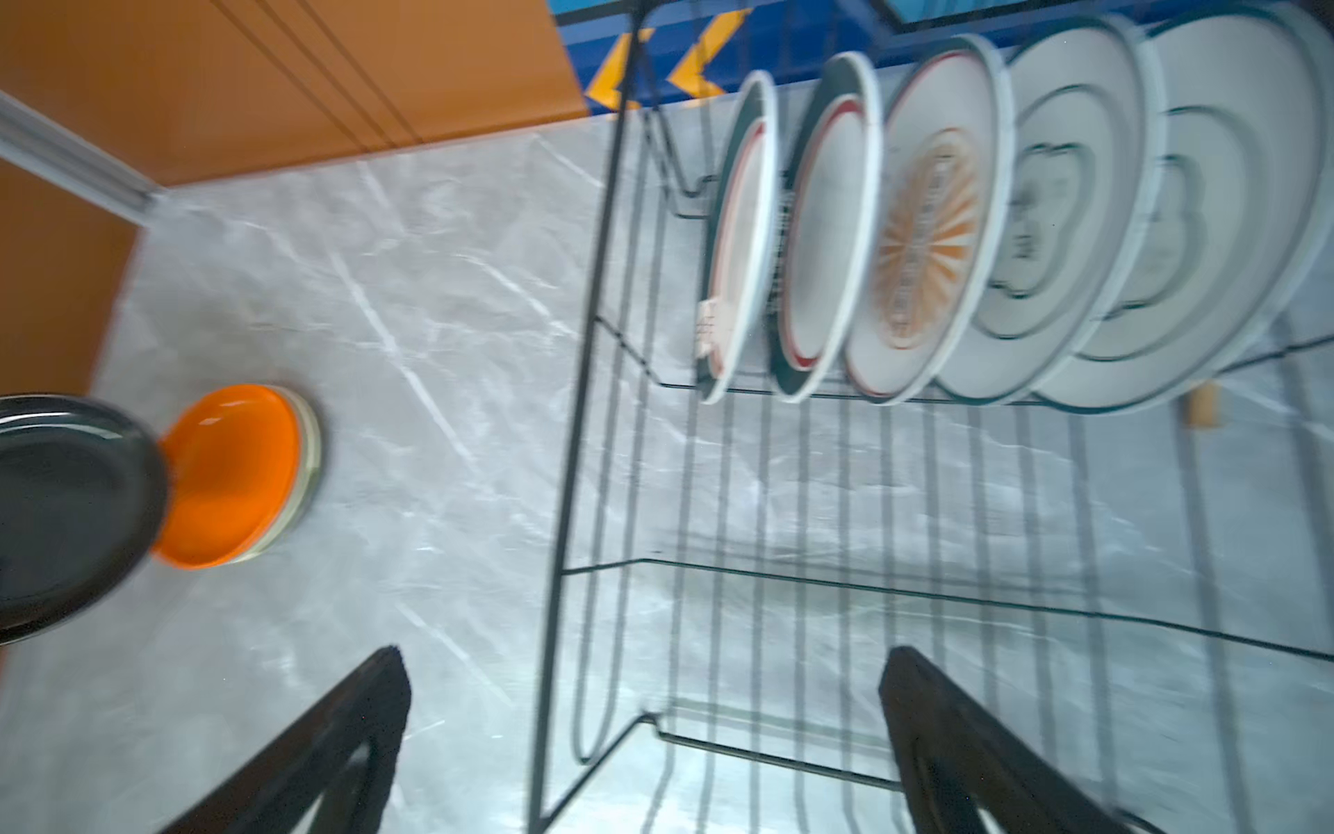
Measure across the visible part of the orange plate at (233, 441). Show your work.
Real span ≈ 14.8 cm
Edge pixels: (225, 562), (234, 386)
Span in pixels = √((234 − 225)² + (562 − 386)²) = 176 px
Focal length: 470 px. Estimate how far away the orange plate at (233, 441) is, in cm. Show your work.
Depth = focal length × real span ÷ span in pixels = 470 × 14.8 ÷ 176 = 39.5 cm
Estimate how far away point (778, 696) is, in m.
0.307
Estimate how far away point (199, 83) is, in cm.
46.7
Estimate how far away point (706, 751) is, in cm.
30.9
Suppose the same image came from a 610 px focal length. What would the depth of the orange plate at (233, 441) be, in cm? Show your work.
Depth = focal length × real span ÷ span in pixels = 610 × 14.8 ÷ 176 = 51.3 cm
